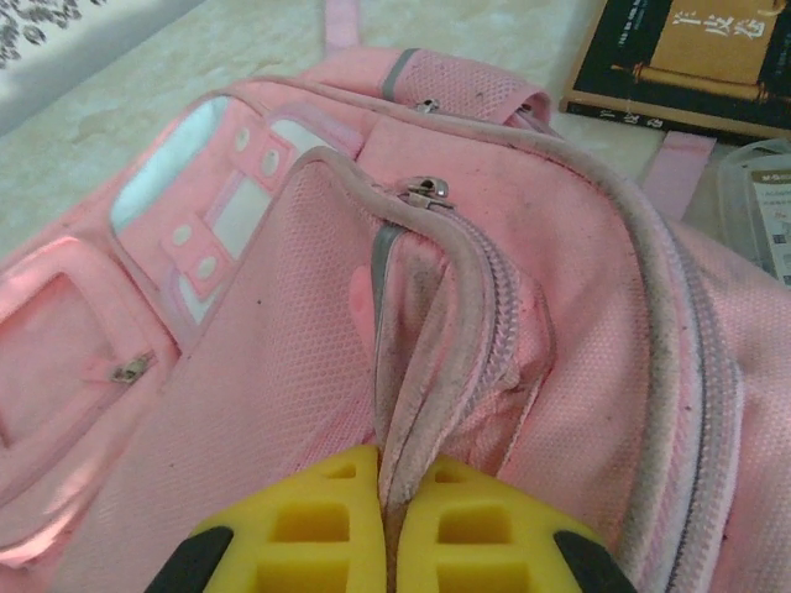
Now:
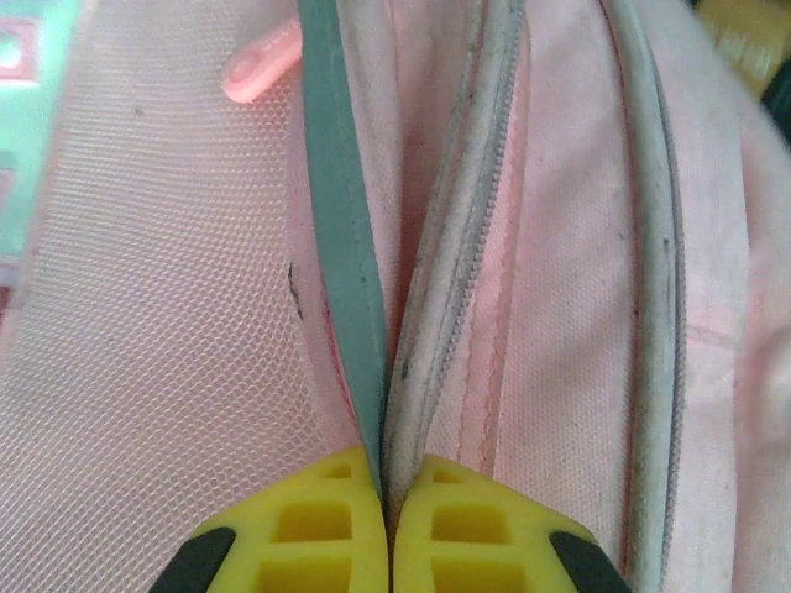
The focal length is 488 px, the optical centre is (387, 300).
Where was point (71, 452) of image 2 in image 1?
hidden
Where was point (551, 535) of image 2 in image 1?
on the gripper
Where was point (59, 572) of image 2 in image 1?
out of view
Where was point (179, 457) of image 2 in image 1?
hidden
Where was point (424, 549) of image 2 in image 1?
on the gripper
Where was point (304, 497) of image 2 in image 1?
on the gripper
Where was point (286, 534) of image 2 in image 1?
on the gripper
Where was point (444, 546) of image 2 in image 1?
on the gripper
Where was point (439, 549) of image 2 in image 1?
on the gripper
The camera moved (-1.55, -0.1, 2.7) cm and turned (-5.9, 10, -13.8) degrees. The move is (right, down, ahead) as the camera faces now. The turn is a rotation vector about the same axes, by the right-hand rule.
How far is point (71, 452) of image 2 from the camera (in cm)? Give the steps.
Match in image 1: hidden, so can't triangulate
Depth ≈ 11.3 cm
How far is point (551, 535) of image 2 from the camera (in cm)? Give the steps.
Match in image 1: it moves with the camera, so can't triangulate
Depth ≈ 6.3 cm
